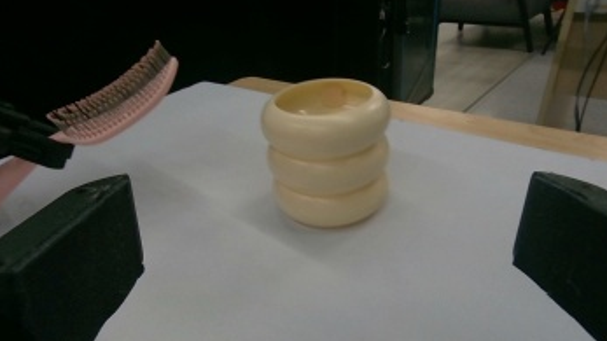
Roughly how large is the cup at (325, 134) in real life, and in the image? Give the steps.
Real size ≈ 13.1 cm
Endpoints: (325, 79), (325, 226)
Size in pixels = 226 − 79 = 147 px
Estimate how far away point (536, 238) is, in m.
0.086
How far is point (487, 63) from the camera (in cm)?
282.1
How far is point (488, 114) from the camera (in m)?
2.095
